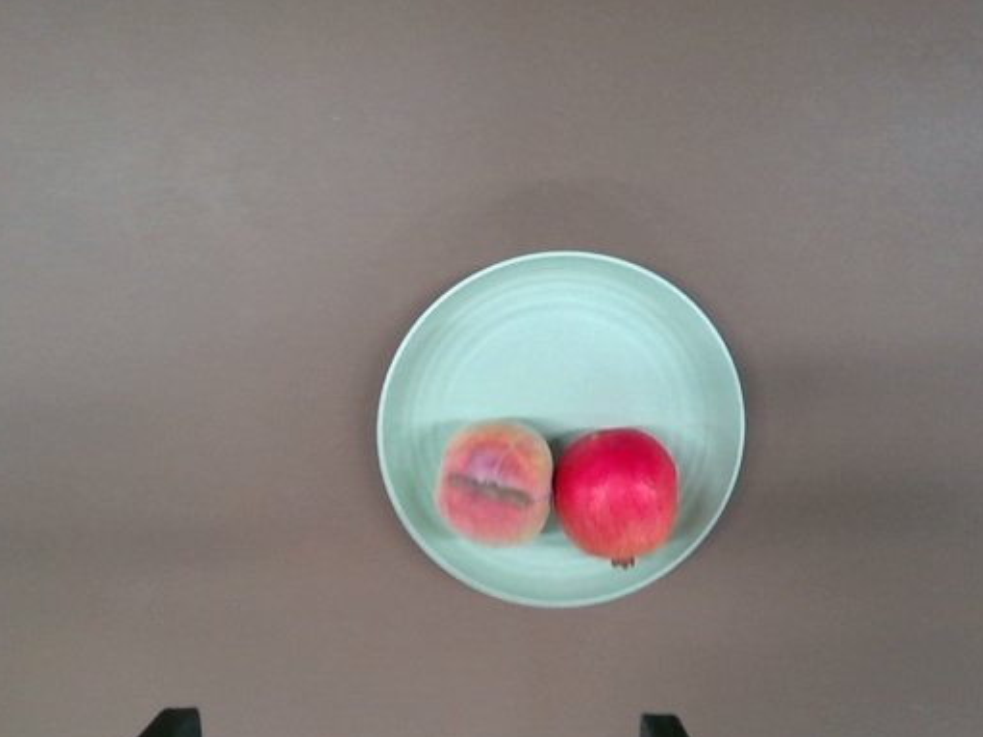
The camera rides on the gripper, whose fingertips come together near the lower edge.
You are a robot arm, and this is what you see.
Projected onto the approach axis, the distance from the fingertips to the plate near (572, 345) comes to 30.7 cm.
Measured against the claw, the fruit near (614, 485) lies right.
